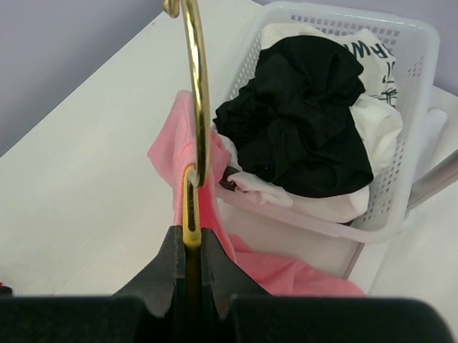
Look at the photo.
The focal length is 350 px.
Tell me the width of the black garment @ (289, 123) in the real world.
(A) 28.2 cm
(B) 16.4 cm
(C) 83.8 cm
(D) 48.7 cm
B
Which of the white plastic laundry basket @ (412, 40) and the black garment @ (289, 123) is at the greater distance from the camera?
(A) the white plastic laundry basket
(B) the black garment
A
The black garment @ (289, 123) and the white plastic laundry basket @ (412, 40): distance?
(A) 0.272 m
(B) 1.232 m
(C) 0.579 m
A
